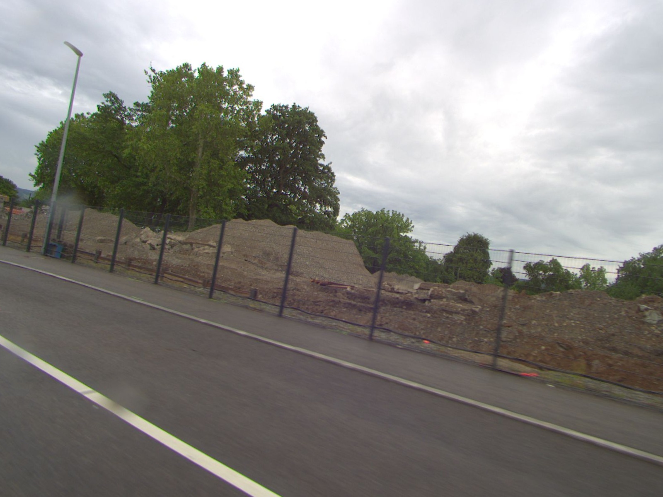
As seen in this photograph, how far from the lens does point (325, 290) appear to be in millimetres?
23364

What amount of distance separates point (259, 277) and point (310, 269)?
8.39 meters

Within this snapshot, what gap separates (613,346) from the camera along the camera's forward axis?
607 inches

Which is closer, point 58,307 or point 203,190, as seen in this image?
point 58,307

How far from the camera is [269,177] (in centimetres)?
5835

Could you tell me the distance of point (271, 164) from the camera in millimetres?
57834

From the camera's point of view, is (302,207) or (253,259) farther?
(302,207)

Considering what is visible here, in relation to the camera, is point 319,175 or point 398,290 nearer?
point 398,290

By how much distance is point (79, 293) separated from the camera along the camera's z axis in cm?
943

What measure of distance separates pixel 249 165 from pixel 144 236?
30382mm

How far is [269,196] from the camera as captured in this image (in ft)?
178

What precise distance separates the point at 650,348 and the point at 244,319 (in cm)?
1547

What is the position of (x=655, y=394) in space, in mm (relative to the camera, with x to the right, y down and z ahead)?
(8762, 3802, 10382)

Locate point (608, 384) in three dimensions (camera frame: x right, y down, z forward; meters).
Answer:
(7.80, 3.69, 10.92)

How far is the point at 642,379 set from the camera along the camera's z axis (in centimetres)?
1085

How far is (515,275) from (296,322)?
4.79 m

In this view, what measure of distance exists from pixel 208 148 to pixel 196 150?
6444 millimetres

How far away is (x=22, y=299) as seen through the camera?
310 inches

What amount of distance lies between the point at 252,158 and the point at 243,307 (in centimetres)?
5315

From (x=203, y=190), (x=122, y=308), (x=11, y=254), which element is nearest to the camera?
(x=122, y=308)

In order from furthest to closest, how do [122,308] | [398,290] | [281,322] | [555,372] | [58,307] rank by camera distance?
[398,290]
[555,372]
[281,322]
[122,308]
[58,307]

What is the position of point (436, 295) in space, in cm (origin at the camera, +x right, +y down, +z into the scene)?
(546, 235, 2073)

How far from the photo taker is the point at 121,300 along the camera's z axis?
9209 mm
